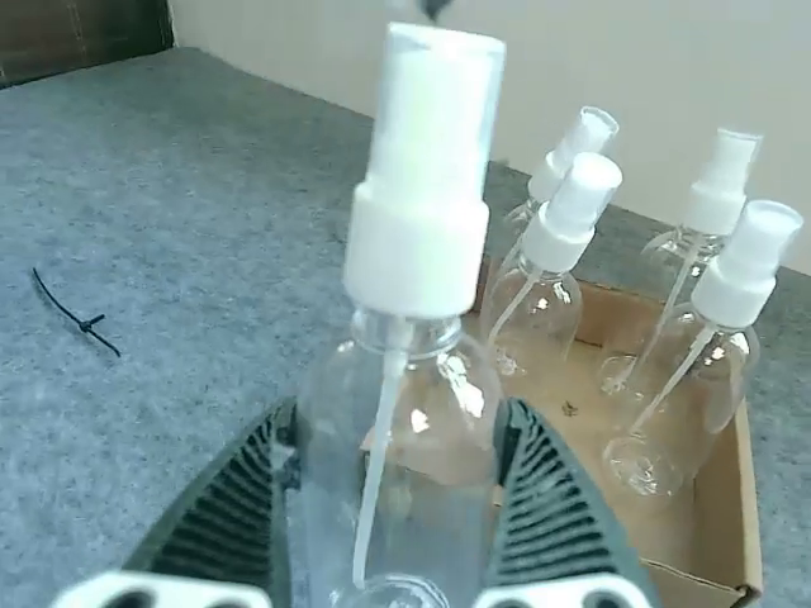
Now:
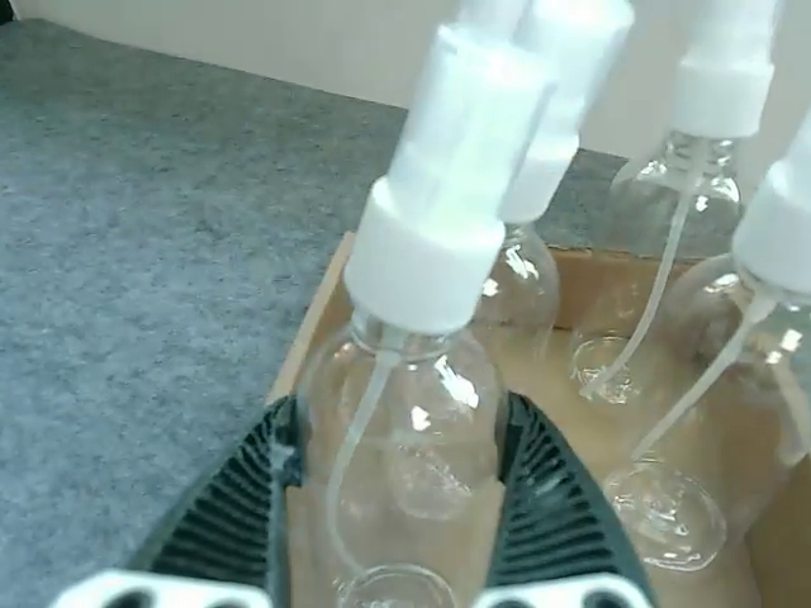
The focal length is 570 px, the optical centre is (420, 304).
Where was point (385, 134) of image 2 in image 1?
hidden
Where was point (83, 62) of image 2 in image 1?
[233, 91]
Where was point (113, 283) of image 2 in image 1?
[273, 273]
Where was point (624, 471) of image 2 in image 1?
[619, 442]
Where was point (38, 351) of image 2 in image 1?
[227, 313]
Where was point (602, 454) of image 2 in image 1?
[611, 432]
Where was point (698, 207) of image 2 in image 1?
[693, 273]
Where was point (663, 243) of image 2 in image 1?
[668, 293]
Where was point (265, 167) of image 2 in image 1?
hidden
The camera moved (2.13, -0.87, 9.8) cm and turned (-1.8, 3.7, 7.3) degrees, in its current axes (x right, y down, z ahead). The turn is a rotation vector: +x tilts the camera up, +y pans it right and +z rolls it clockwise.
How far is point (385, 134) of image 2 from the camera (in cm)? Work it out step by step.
Same point in image 1: hidden, so can't triangulate
Depth ≈ 38.8 cm
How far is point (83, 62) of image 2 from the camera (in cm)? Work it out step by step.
Same point in image 1: (233, 91)
Lens distortion: small
With the camera's turn undone = (233, 91) rotated by (1.8, -3.7, -7.3) degrees = (161, 94)
Parallax in x = 161 - 83 = 78 px
Pixels from centre = 161 - 420 = -259 px
Depth = (focal length · move right - pixels from centre · move ahead) / parallax = (570 · 2.13 - (-259) · 9.8) / 78 = (1214.1 - (-2538.2)) / 78 = 3752.3 / 78 = 48.1 cm
